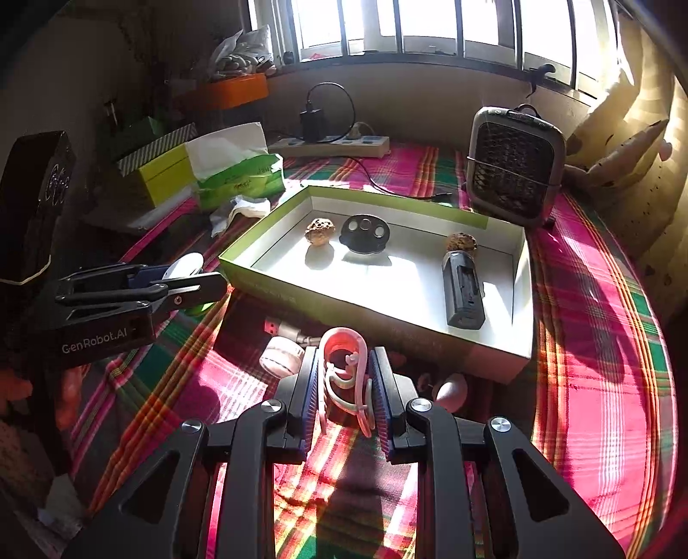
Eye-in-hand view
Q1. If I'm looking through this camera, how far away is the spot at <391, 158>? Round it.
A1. Estimated at 44 cm.

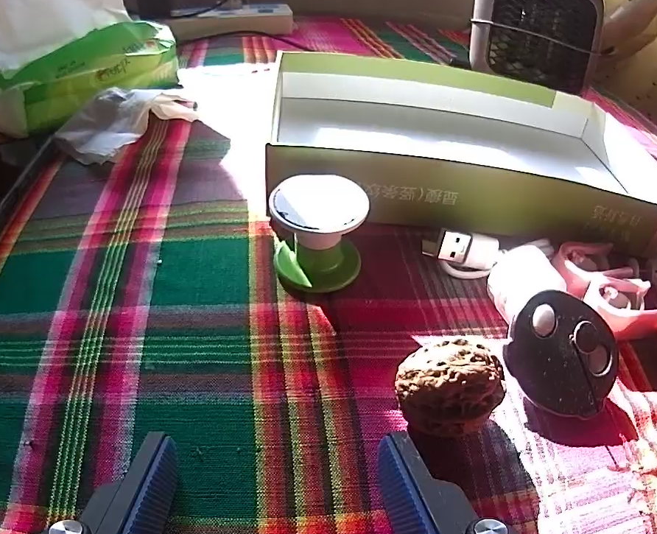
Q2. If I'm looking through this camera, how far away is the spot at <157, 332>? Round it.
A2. Estimated at 15 cm.

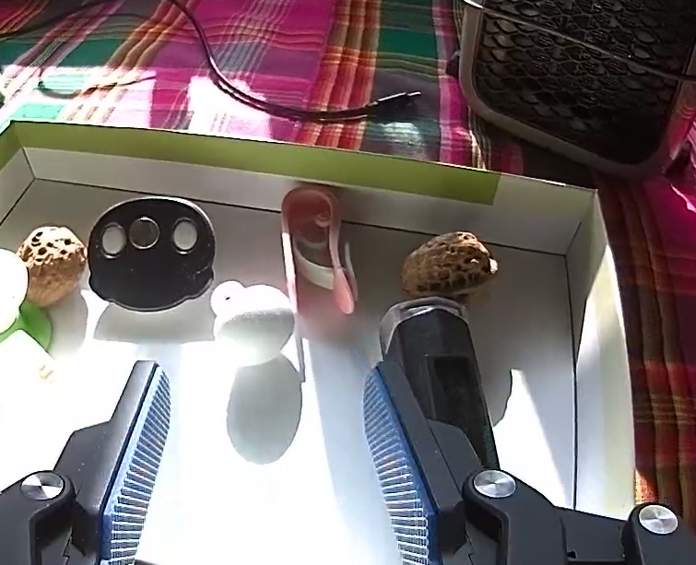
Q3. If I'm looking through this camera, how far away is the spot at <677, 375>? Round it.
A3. Estimated at 19 cm.

